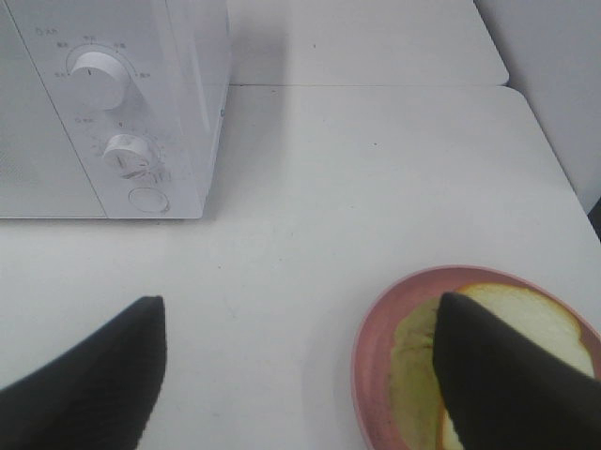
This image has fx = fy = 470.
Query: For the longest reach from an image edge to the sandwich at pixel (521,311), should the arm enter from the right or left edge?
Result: Left
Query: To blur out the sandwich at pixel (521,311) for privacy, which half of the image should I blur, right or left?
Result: Right
